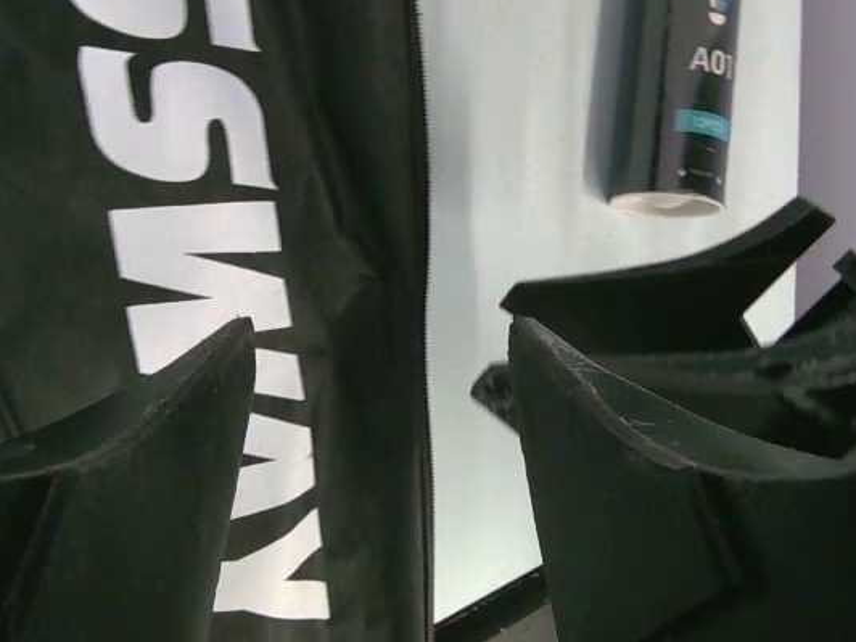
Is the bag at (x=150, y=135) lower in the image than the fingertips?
No.
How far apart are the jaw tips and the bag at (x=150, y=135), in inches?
4.3in.
